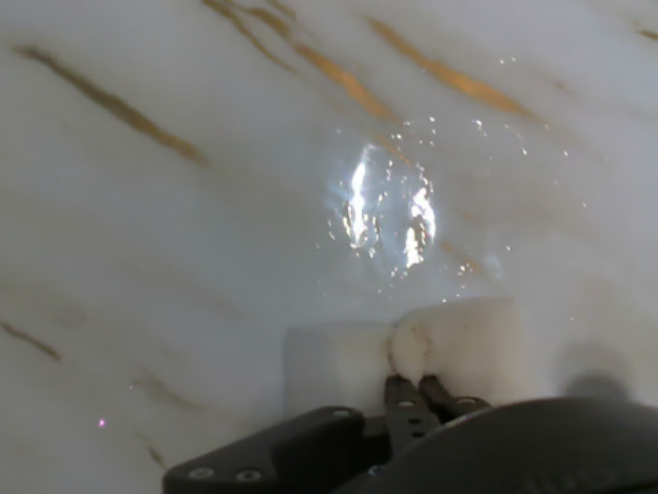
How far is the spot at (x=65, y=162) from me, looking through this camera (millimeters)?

240 millimeters

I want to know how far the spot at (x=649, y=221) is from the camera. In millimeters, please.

234 millimeters

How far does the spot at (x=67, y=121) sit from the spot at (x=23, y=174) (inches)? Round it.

1 inch

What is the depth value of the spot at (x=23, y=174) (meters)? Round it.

0.24 meters

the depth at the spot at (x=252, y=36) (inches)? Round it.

10 inches

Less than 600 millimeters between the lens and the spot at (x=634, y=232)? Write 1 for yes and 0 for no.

1

